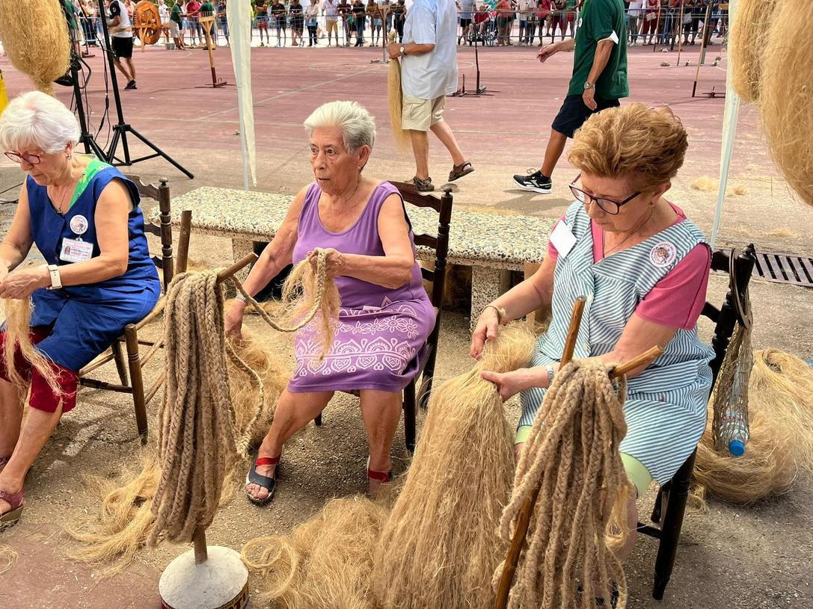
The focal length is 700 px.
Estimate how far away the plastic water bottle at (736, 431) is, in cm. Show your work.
Edge pixels: (732, 410), (736, 457)
Actual span ≈ 14.5 cm
Span in pixels = √((736 - 732)² + (457 - 410)²) = 47 px
Distance from the camera = focal length × actual span / span in pixels = 700 × 14.5 / 47 = 216.0 cm
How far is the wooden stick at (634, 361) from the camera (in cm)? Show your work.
Edge pixels: (611, 376), (662, 349)
Actual span ≈ 10.6 cm
Span in pixels = √((662 - 611)² + (376 - 349)²) = 58 px
Distance from the camera = focal length × actual span / span in pixels = 700 × 10.6 / 58 = 127.9 cm
